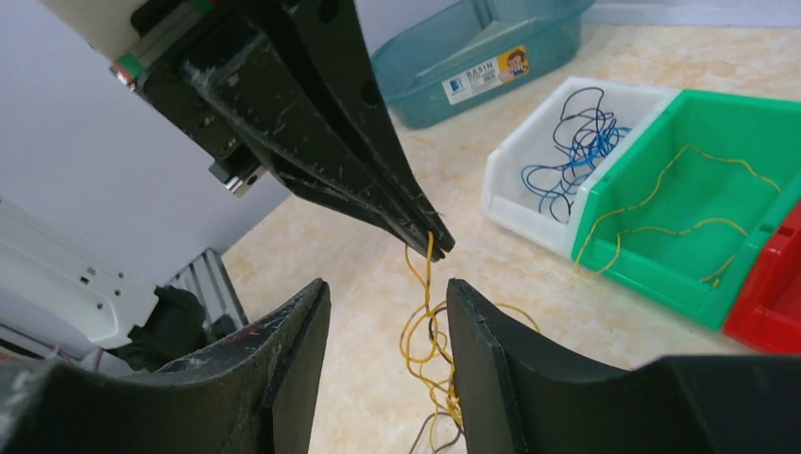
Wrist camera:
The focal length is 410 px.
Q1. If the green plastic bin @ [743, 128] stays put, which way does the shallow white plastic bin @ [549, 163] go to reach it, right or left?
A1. Right.

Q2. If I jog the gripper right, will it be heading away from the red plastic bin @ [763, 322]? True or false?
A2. False.

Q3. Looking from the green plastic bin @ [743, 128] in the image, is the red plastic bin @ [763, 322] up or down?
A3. Down.

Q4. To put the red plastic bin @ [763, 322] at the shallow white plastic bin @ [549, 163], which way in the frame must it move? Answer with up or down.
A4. Up.

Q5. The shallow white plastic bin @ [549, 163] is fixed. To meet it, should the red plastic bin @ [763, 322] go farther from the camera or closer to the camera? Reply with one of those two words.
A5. Farther.

